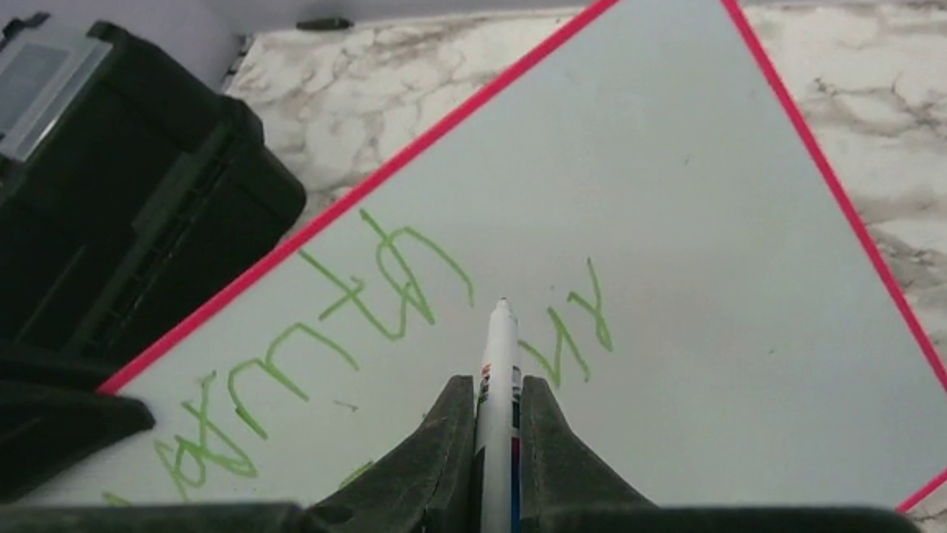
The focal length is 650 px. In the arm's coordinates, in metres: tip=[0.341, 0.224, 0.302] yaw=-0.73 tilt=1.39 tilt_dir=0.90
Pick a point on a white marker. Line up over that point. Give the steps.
White marker: at (495, 426)
Going straight down, the gripper lands at: (504, 393)
Offset right in the picture ≈ 0.006 m
Offset up in the picture ≈ -0.015 m
Picture right, in the arm's axes = (cos(yaw), sin(yaw)) = (cos(-0.73), sin(-0.73)) = (0.745, -0.667)
Picture up, in the arm's axes = (-sin(yaw), cos(yaw)) = (0.667, 0.745)
Move = offset right · picture right + offset up · picture up = 0.006 · (0.745, -0.667) + (-0.015) · (0.667, 0.745) = (-0.006, -0.015) m
New position = tip + move = (0.341, 0.224) + (-0.006, -0.015) = (0.335, 0.209) m
Distance to move = √((-0.006)² + (-0.015)²) = 0.016 m
Lined up already (within 0.02 m)? 0.016 < 0.02, so yes
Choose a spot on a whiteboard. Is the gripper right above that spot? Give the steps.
Whiteboard: at (637, 188)
Going straight down, the gripper lands at: (504, 393)
Offset right in the picture ≈ 0.024 m
Offset up in the picture ≈ 0.126 m
Picture right, in the arm's axes = (cos(yaw), sin(yaw)) = (cos(-0.73), sin(-0.73)) = (0.745, -0.667)
Picture up, in the arm's axes = (-sin(yaw), cos(yaw)) = (0.667, 0.745)
Move = offset right · picture right + offset up · picture up = 0.024 · (0.745, -0.667) + 0.126 · (0.667, 0.745) = (0.102, 0.078) m
New position = tip + move = (0.341, 0.224) + (0.102, 0.078) = (0.443, 0.302) m
Distance to move = √(0.102² + 0.078²) = 0.128 m
Lined up (within 0.02 m)? 0.128 ≥ 0.02, so no
